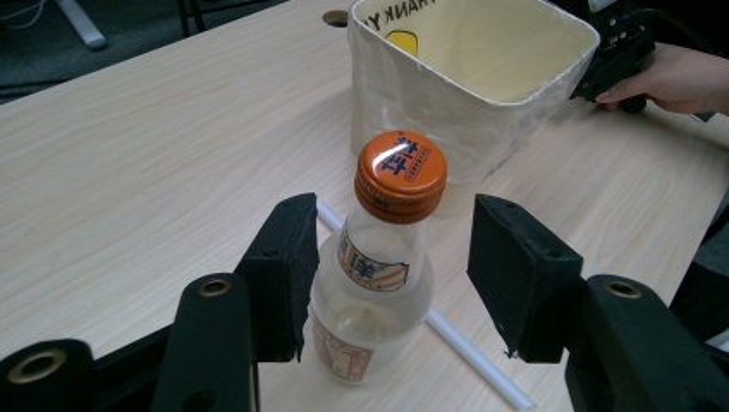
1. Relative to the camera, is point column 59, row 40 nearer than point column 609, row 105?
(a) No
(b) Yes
(a) No
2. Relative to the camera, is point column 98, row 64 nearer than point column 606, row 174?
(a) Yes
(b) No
(b) No
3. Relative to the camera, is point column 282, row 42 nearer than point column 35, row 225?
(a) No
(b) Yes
(a) No
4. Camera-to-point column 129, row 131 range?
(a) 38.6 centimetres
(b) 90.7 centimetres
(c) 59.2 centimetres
(a) 38.6 centimetres
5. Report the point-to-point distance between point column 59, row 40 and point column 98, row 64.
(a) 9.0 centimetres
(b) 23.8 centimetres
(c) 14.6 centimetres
(b) 23.8 centimetres
